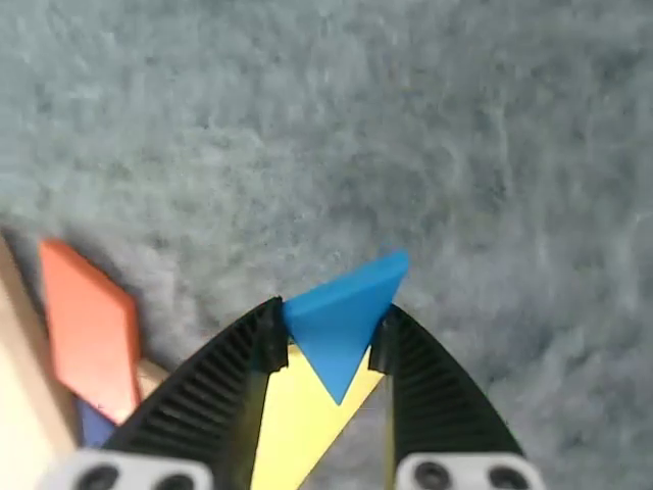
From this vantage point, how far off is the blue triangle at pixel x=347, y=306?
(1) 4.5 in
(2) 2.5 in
(1) 4.5 in
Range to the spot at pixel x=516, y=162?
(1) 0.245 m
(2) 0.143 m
(2) 0.143 m
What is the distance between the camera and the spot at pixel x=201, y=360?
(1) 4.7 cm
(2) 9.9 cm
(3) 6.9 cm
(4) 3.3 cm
(2) 9.9 cm
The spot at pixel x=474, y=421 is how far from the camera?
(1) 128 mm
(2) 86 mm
(2) 86 mm
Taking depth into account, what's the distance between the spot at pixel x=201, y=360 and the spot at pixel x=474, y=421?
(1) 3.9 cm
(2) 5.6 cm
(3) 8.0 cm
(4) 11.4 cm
(2) 5.6 cm
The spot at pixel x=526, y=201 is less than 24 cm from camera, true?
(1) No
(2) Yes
(2) Yes
